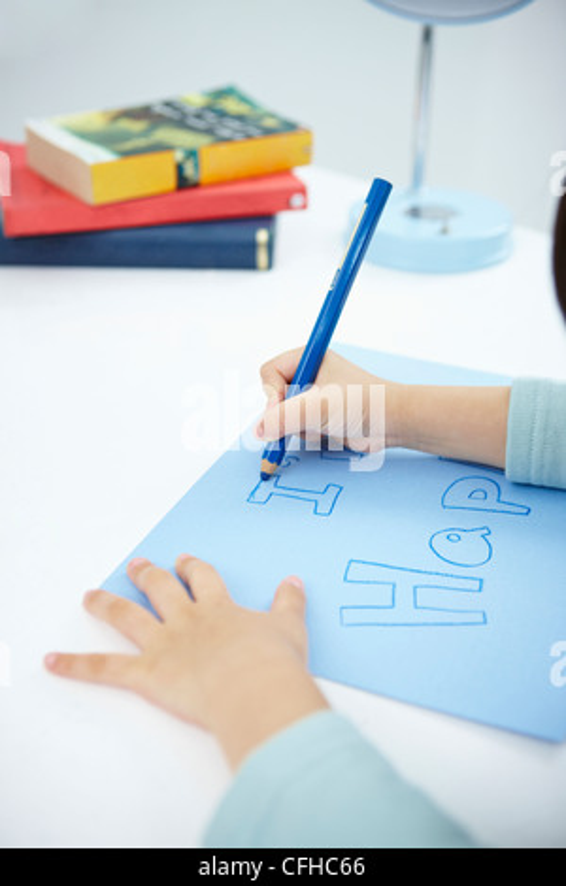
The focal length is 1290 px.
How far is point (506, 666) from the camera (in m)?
0.513
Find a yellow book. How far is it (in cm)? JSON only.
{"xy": [163, 147], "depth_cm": 81.2}
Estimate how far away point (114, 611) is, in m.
0.532
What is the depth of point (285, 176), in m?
0.858
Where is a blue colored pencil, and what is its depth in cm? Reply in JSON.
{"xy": [332, 311], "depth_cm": 63.9}
